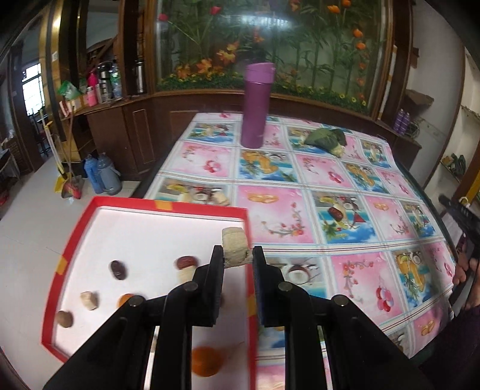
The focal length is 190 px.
Of the two, the beige chunk at [237, 253] and the purple flask at [259, 75], the farther is the purple flask.
